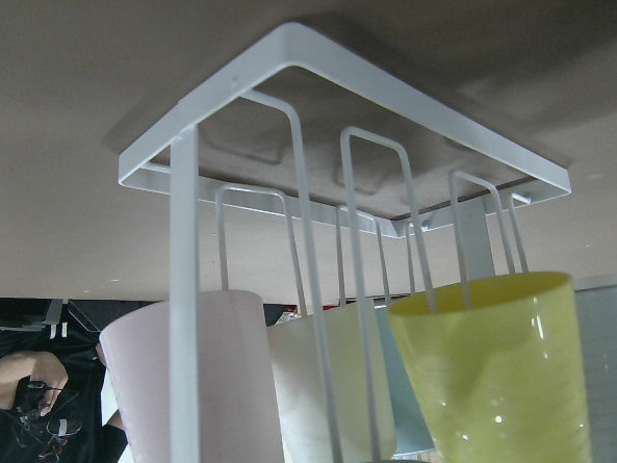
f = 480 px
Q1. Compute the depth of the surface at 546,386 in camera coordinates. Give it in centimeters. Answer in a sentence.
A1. The range from the camera to the surface at 546,386 is 17.3 centimeters.

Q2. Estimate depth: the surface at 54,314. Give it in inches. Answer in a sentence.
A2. The camera sees the surface at 54,314 at a depth of 28.9 inches.

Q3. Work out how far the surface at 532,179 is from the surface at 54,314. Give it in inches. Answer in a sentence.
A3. The surface at 532,179 and the surface at 54,314 sit about 27.5 inches from each other.

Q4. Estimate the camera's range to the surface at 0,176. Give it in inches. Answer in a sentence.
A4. Along the camera's viewing axis, the surface at 0,176 is 9.8 inches out.

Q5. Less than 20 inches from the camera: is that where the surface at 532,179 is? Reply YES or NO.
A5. YES

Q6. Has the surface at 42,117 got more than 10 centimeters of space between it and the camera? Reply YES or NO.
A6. YES

